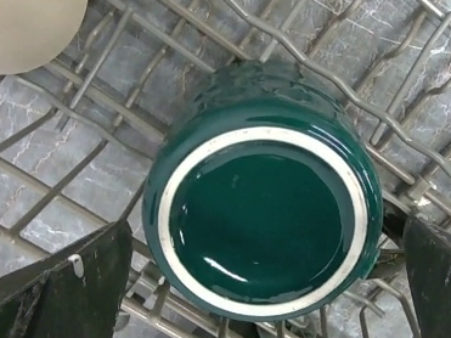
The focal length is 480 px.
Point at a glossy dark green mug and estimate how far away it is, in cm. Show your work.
Pixel: (263, 191)
Endpoints: (153, 253), (358, 138)
Apparent size = sqrt((358 - 153)^2 + (253 - 138)^2) = 235 px
Real size: about 7.9 cm
Depth = focal length * real size / apparent size = 480 * 7.9 / 235 = 16.1 cm
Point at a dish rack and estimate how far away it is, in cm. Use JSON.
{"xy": [399, 20], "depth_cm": 22.4}
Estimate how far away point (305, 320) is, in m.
0.25
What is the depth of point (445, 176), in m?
0.25
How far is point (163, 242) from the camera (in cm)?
15.8
